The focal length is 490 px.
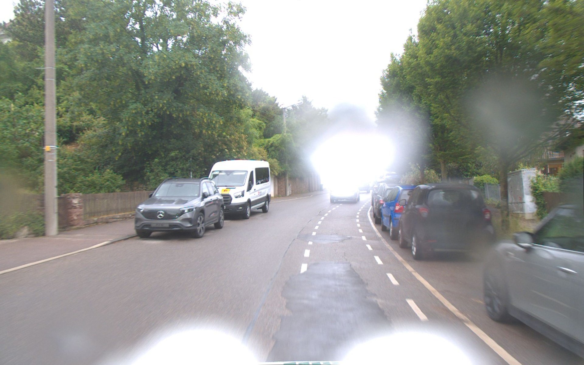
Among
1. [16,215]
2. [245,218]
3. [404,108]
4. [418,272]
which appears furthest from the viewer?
[245,218]

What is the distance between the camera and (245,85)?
25.8 metres

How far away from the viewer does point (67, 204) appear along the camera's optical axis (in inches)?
618

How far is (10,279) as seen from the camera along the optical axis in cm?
804

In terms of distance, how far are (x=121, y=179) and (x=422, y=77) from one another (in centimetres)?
1755

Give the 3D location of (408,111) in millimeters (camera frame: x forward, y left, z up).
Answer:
(19542, -4462, 2567)

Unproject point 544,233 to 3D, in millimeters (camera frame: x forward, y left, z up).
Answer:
(4961, -2501, -519)

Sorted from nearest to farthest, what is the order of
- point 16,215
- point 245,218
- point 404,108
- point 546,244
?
point 546,244, point 16,215, point 404,108, point 245,218

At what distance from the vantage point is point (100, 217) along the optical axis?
17.7 m

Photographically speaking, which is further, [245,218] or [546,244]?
[245,218]

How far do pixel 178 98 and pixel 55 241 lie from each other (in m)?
14.6

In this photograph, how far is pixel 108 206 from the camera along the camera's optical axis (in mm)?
18174

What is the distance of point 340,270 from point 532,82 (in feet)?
19.1

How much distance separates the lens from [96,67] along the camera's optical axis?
24.1 metres

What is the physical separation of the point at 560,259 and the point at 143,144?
2381 centimetres

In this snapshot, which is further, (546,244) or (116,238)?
(116,238)

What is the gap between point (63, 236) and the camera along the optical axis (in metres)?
14.2

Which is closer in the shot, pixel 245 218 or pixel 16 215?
pixel 16 215

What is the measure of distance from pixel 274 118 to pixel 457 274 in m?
49.5

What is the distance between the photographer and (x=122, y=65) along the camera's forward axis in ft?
77.8

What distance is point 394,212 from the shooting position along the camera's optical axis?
13854 millimetres

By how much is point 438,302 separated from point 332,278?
6.45ft

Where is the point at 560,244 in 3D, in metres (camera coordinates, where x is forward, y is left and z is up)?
(4.83, -2.59, -0.61)
